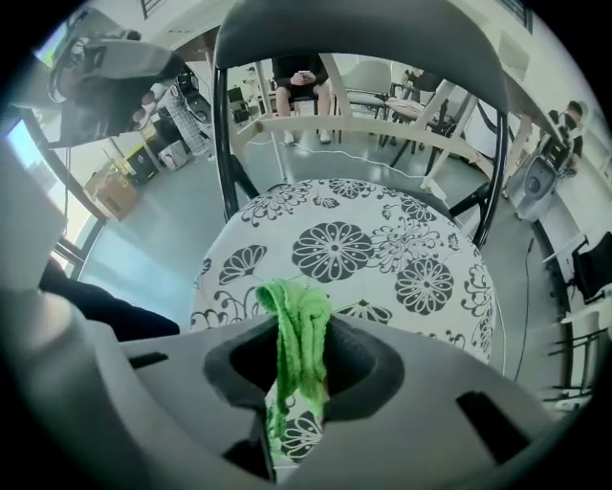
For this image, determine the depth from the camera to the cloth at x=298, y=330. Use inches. 3.5 in or so.
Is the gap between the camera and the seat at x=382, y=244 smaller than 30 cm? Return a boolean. True
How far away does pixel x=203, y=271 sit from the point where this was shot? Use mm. Approximately 154 mm.
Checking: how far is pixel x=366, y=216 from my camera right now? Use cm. About 20.5 cm from the camera.
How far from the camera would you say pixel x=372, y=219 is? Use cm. 20.2 cm, roughly.
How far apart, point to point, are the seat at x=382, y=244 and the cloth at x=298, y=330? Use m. approx 0.154 m
